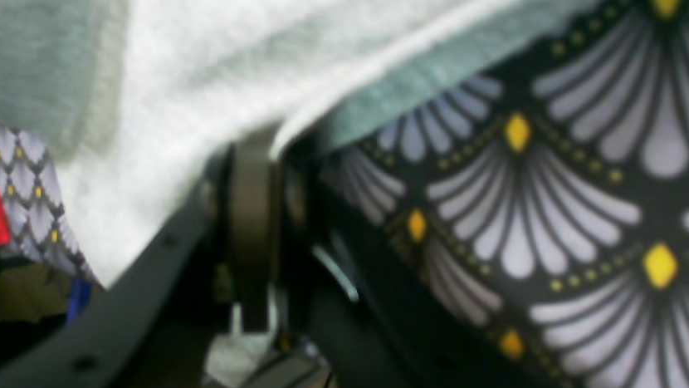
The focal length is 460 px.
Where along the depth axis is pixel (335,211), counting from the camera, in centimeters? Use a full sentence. Seen from the camera, pixel (335,211) lies at a depth of 9.1 cm.
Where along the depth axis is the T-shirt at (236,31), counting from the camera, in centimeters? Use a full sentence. Seen from the camera, the T-shirt at (236,31) lies at a depth of 12.0 cm.
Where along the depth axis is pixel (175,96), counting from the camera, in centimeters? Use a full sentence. Seen from the camera, pixel (175,96) lies at a depth of 13.5 cm.
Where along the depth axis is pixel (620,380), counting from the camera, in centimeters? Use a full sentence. Seen from the camera, pixel (620,380) lies at a depth of 8.7 cm.
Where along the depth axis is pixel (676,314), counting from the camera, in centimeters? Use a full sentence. Seen from the camera, pixel (676,314) lies at a depth of 8.3 cm.
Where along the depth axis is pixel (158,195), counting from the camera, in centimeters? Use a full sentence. Seen from the camera, pixel (158,195) lies at a depth of 14.0 cm.
